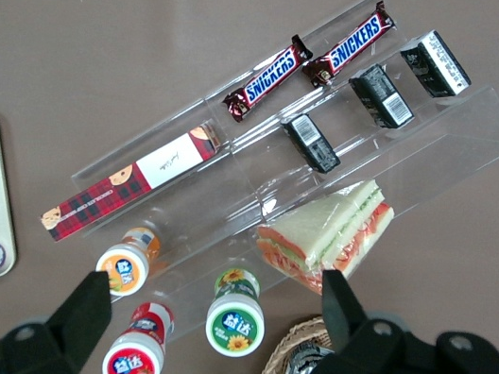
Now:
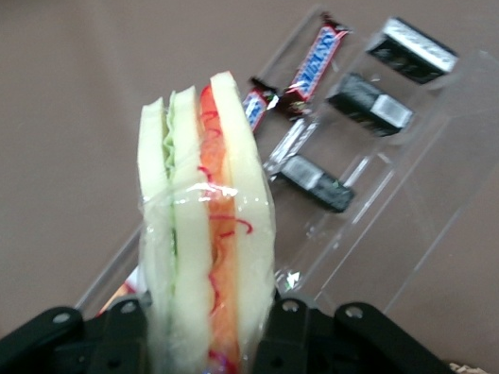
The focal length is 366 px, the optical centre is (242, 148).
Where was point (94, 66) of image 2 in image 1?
out of view
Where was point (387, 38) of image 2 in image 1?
[419, 46]
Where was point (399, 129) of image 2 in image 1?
[397, 126]
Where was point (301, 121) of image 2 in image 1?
[322, 89]
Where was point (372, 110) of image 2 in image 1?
[383, 102]
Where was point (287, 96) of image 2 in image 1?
[318, 64]
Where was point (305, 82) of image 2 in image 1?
[337, 57]
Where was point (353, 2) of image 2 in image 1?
[410, 0]
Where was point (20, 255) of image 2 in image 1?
[48, 112]
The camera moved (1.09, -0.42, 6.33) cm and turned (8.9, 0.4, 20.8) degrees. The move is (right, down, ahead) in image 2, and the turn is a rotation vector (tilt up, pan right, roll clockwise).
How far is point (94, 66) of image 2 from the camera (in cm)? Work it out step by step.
In image 1: out of view, so can't triangulate
Depth ≈ 49.4 cm
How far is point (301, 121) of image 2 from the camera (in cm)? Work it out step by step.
In image 1: (322, 89)
Lens distortion: small
Without the rotation = (322, 89) rotated by (-8.9, -0.4, -20.8) degrees = (302, 122)
Shift in x = 302 − 301 = 1 px, too small to triangulate
Depth ≈ 47.6 cm
